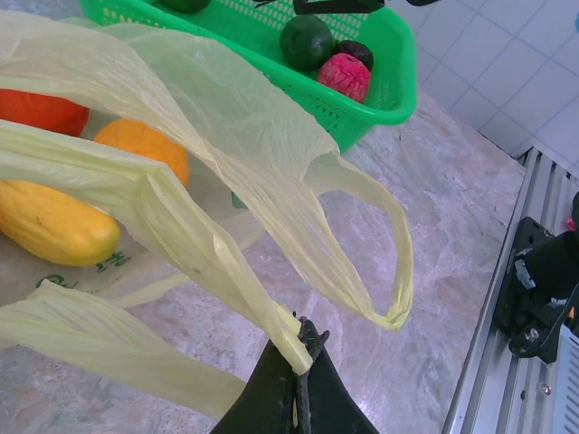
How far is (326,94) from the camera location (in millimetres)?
312

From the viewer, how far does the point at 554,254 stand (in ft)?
1.209

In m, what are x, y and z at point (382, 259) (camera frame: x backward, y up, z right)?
(-0.358, -0.041, 0.095)

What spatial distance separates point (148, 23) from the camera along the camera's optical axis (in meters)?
0.306

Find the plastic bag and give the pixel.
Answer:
(226, 127)

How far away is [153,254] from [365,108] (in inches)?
8.59

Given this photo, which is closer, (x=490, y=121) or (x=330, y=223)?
(x=330, y=223)

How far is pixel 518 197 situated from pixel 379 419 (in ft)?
1.331

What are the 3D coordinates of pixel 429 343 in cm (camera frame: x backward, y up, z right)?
(-32.2, -11.3, 12.8)

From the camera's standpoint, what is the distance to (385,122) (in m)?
0.325

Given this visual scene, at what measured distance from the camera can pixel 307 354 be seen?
7.3 cm

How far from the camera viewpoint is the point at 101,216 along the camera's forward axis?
0.757 feet

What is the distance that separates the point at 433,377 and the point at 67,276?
0.995ft

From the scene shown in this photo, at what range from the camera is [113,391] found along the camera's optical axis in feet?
0.729

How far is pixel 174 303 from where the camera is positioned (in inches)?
10.43

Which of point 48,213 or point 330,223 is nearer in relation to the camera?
point 48,213

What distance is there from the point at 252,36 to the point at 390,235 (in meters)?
0.334

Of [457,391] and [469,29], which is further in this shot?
[469,29]
